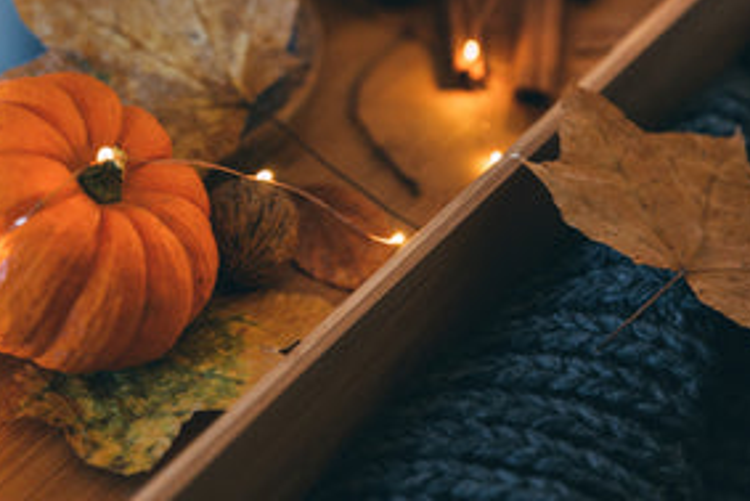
For this image, determine the depth of the dried maple leaf at (170, 383). Reply in plain English. Answer: Looking through the camera, the dried maple leaf at (170, 383) is about 52.4 centimetres away.
I need to know which of the orange pumpkin at (64, 223) and the cinnamon stick at (539, 41) is farther from the camera. Reply in plain English. Answer: Of the orange pumpkin at (64, 223) and the cinnamon stick at (539, 41), the one with the larger depth is the cinnamon stick.
